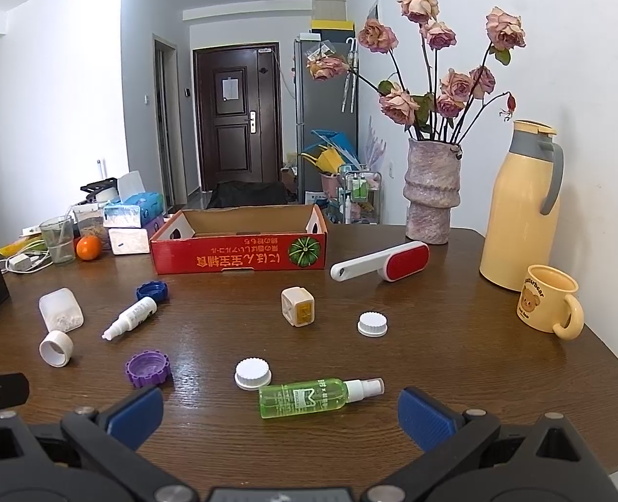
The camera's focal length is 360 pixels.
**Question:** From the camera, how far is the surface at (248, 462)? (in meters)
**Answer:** 0.28 m

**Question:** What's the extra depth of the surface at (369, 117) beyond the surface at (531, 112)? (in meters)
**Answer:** 1.97 m

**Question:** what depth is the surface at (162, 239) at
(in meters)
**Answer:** 0.68 m

